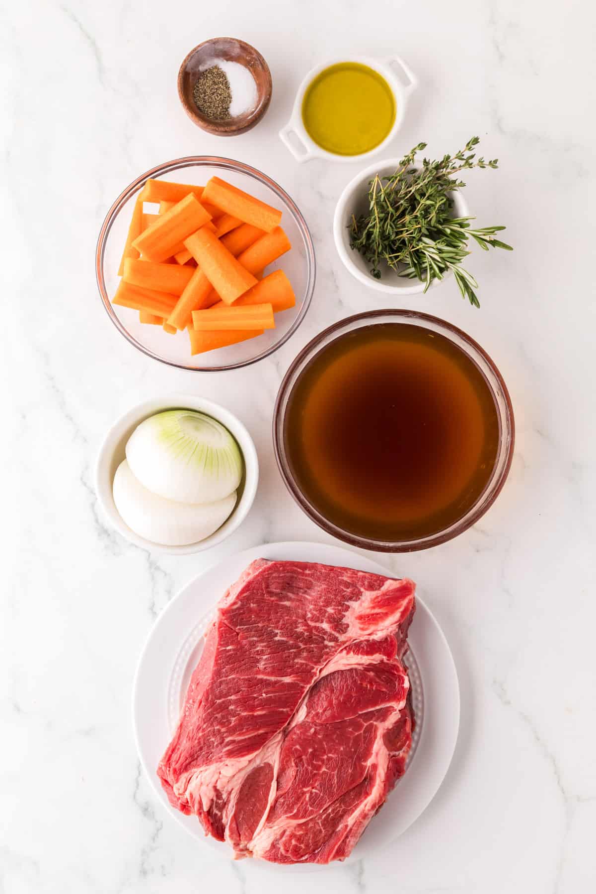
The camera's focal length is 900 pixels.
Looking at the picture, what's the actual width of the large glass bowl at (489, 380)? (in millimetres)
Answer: 183 mm
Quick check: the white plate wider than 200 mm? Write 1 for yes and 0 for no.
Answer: 1
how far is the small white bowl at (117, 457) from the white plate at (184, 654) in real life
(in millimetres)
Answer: 169 mm
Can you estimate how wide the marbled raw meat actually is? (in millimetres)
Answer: 171 mm
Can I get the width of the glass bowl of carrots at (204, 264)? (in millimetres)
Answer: 171 mm
